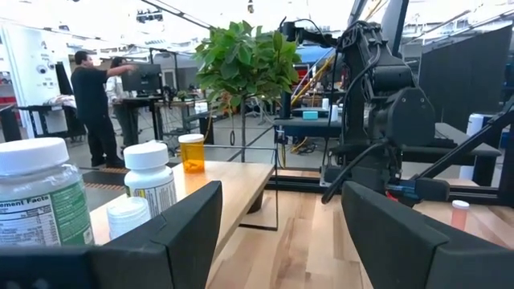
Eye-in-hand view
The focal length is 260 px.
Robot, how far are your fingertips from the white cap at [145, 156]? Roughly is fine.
20 centimetres
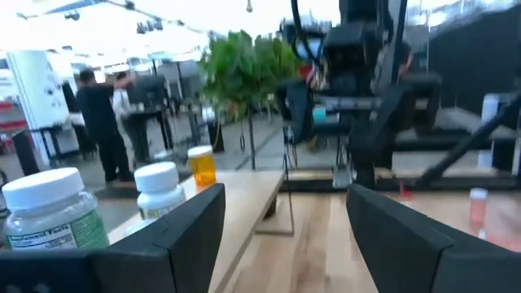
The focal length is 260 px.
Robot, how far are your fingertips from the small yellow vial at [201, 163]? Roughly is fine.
39 centimetres
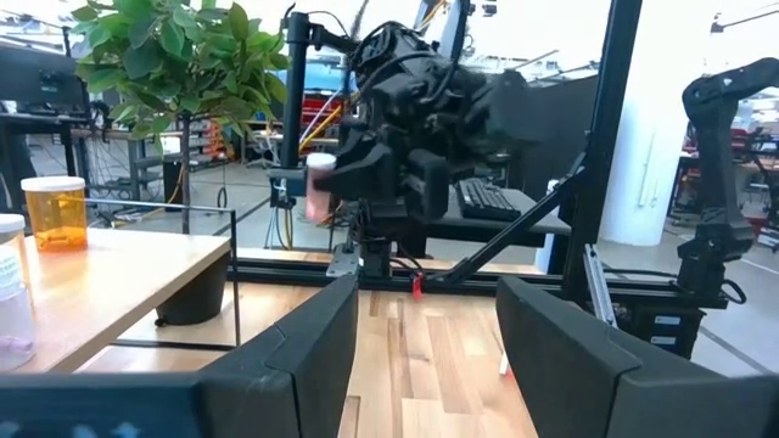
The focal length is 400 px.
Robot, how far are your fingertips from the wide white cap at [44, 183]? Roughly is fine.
42 centimetres
